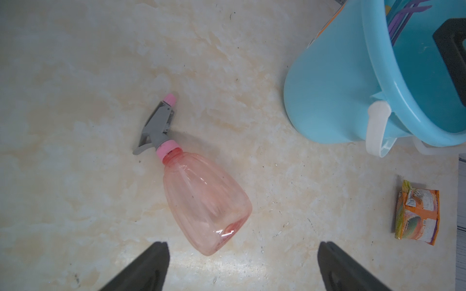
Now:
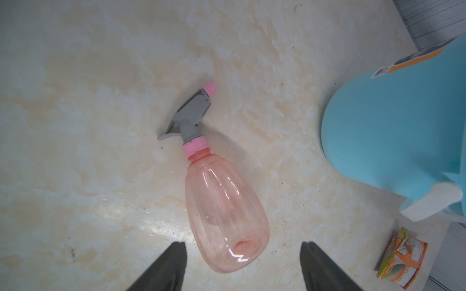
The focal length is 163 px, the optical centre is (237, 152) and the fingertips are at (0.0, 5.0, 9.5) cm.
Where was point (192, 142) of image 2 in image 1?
[162, 146]
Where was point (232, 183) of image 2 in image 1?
[209, 175]
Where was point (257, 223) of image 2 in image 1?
[244, 207]
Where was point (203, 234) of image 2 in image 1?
[192, 229]
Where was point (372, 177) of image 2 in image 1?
[335, 129]
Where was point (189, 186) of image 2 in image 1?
[168, 186]
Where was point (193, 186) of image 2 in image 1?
[172, 186]
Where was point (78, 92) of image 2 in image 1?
[57, 132]
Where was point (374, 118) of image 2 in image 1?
[316, 77]
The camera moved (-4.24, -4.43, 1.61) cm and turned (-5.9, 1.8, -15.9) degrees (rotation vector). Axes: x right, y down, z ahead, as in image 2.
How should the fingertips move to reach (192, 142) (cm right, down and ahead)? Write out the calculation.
Match in image 1: (162, 146)
Lens distortion: small
With the camera's turn undone = (162, 146) rotated by (5.9, -1.8, 15.9) degrees = (162, 107)
Parallax in y = 107 - 142 = -35 px
Pixels from centre = 107 - 152 = -45 px
Depth = (focal length * move down - pixels from centre * move ahead) / parallax = (163 * (-4.43) - (-45) * 1.61) / (-35) = (-722.09 - (-72.45)) / (-35) = -649.64 / (-35) = 18.6 cm
Right of the camera = (x - centre x) * depth / focal length = (192 - 237) * 18.6 / 163 = -5.1 cm
Down from the camera = (y - centre y) * depth / focal length = (142 - 152) * 18.6 / 163 = -1.1 cm
Offset = (right, down, depth) - fingertips = (-5.1, -1.1, 18.6) - (0.0, 5.0, 9.5) = (-5.1, -6.1, 9.1) cm
Between the fingers? no
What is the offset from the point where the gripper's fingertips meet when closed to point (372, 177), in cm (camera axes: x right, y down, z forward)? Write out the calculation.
Match in image 1: (335, 129)
Lens distortion: small
With the camera's turn undone = (335, 129) rotated by (5.9, -1.8, 15.9) degrees = (334, 139)
Parallax in x = 334 - 372 = -38 px
Pixels from centre = 334 - 237 = 97 px
Depth = (focal length * move right - pixels from centre * move ahead) / parallax = (163 * (-4.24) - 97 * 1.61) / (-38) = (-691.12 - 156.17) / (-38) = -847.29 / (-38) = 22.3 cm
Right of the camera ~ 18.5 cm
Down from the camera ~ 3.1 cm
Offset = (right, down, depth) - fingertips = (18.5, 3.1, 22.3) - (0.0, 5.0, 9.5) = (18.5, -1.9, 12.8) cm
Between the fingers? no
